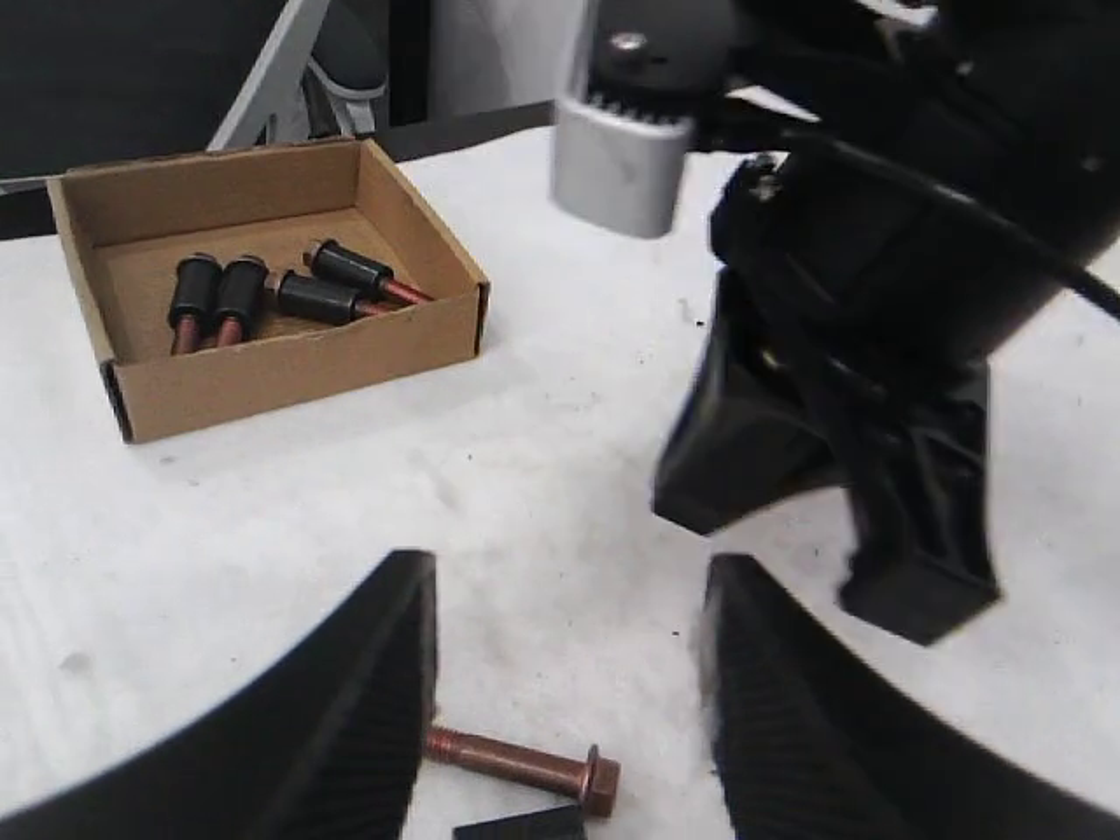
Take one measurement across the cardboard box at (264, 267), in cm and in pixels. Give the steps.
Actual size: about 15.4 cm
Opposite edges: (82, 314), (443, 222)
Apparent size = sqrt((443 - 82)^2 + (314 - 222)^2) = 373 px
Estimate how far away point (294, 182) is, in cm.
46.0
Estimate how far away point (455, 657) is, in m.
0.28
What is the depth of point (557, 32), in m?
1.25
